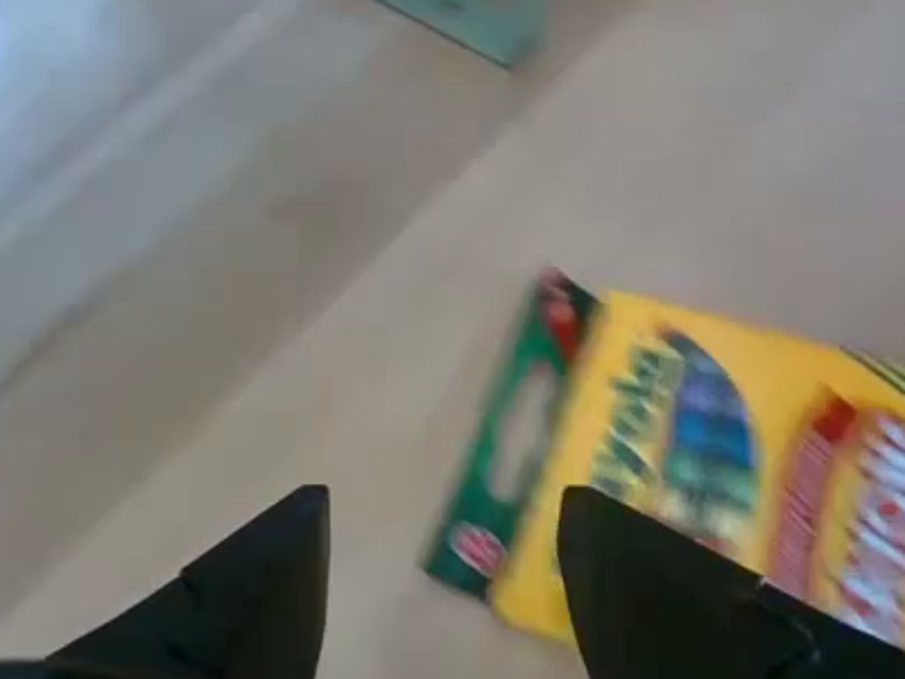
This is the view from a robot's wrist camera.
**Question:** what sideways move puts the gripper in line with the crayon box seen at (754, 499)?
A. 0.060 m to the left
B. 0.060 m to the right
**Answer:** B

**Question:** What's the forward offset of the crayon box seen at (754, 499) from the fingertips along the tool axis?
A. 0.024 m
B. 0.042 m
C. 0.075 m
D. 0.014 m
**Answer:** A

